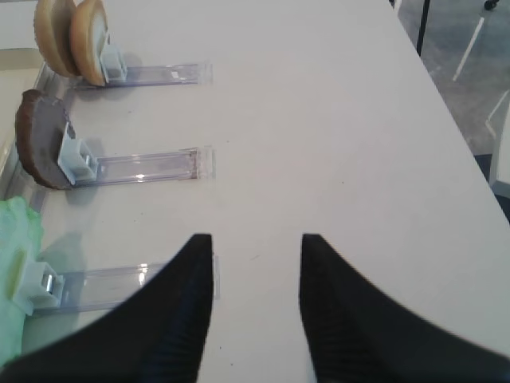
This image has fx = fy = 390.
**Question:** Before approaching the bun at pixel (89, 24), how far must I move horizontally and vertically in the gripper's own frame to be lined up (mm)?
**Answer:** left: 173 mm, then up: 68 mm

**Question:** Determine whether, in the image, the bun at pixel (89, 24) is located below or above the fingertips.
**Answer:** above

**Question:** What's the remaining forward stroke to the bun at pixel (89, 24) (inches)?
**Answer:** 13.4 in

